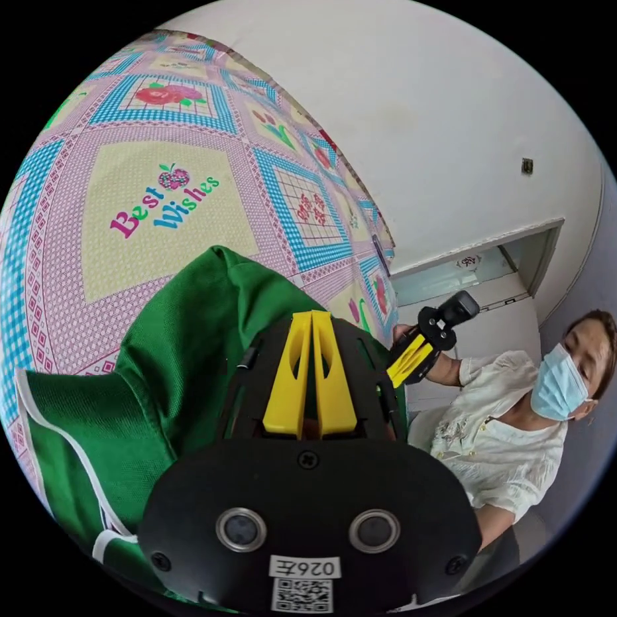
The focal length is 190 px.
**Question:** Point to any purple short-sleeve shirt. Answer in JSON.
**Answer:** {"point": null}

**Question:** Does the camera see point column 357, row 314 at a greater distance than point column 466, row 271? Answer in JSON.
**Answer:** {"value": false}

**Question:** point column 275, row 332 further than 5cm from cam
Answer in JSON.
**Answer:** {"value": true}

